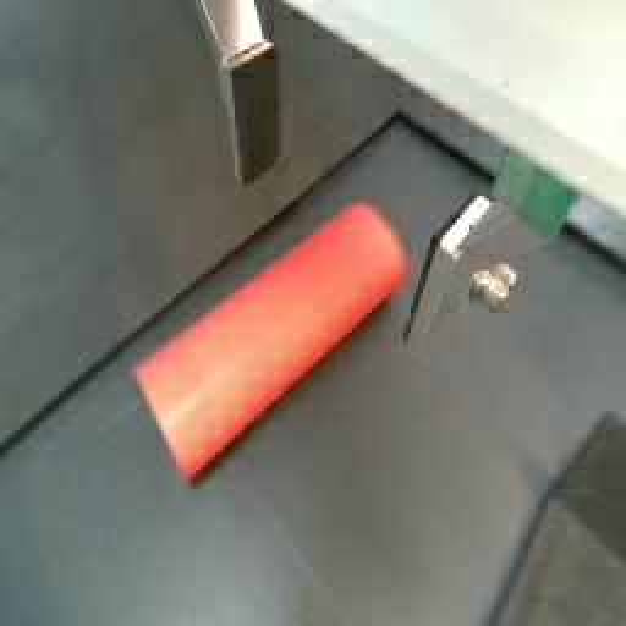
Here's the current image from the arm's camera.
The distance between the lens and the point at column 412, row 130 is 336mm.
Relative to the camera, the point at column 301, row 519 is deeper than the point at column 272, row 130 by 25mm.
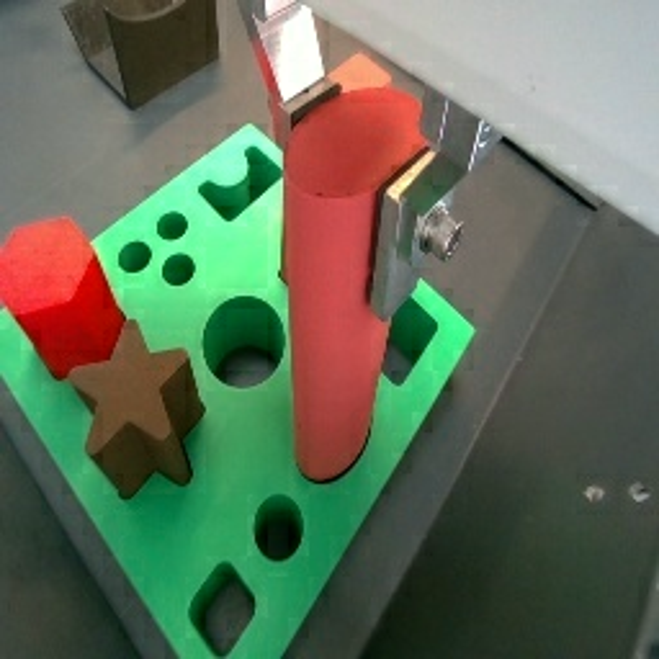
The distance between the lens and the point at column 305, row 426 is 190mm.
Relative to the camera, the point at column 438, row 366 is deeper than the point at column 109, row 490 by 54mm.
